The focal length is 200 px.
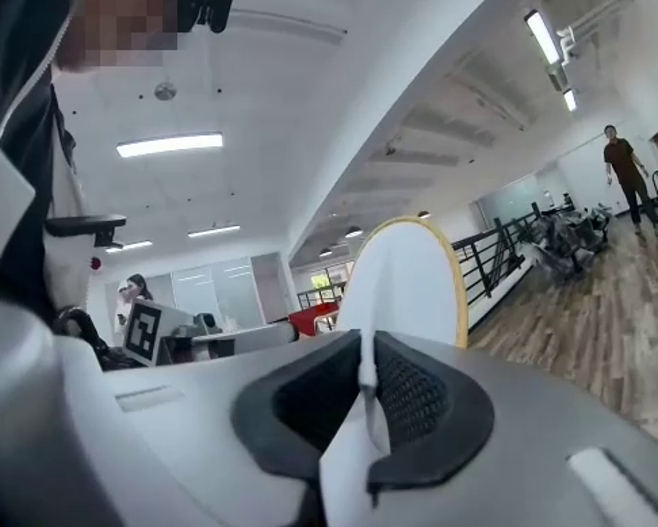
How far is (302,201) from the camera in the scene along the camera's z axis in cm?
383.0

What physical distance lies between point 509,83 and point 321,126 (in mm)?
3611

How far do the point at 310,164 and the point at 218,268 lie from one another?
401.1cm

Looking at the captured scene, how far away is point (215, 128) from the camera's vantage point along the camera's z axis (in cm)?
261.1

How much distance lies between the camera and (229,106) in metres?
2.275

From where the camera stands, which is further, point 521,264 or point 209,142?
point 521,264

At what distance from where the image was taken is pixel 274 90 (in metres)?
2.180

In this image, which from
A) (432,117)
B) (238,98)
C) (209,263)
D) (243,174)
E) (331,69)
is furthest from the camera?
(209,263)

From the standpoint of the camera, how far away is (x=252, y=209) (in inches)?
229.98

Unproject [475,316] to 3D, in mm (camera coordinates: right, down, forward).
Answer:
(1746, 715, 2099)

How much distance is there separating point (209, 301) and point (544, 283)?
703.6 cm

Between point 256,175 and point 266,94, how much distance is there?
215.1 cm

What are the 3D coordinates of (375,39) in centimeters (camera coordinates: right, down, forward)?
(29.5, -186.0, 107.9)

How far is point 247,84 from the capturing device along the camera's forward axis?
1.996m

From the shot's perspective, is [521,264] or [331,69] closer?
[331,69]

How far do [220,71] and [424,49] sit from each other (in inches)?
90.87

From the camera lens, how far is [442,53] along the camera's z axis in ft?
2.292

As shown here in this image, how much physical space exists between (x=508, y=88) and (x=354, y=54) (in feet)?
10.975

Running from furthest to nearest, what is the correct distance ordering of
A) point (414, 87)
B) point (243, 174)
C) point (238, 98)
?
point (243, 174) > point (238, 98) > point (414, 87)

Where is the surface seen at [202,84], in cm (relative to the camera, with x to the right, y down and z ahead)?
(-168.0, -204.8, 180.3)

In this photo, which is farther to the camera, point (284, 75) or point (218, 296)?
point (218, 296)

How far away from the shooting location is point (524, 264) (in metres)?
2.892

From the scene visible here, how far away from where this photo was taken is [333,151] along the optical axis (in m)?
2.223
